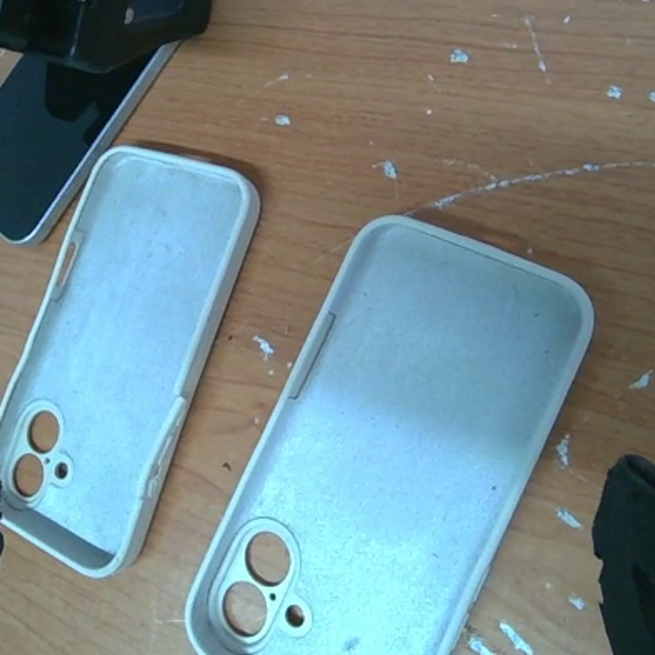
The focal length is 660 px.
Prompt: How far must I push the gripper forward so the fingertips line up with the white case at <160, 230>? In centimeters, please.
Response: Still 16.2 cm.

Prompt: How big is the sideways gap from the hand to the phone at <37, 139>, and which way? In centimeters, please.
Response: For the phone at <37, 139>: 11.4 cm left.

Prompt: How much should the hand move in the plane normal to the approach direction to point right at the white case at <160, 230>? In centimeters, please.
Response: It's 5.5 cm left and 3.9 cm down in the gripper's frame.

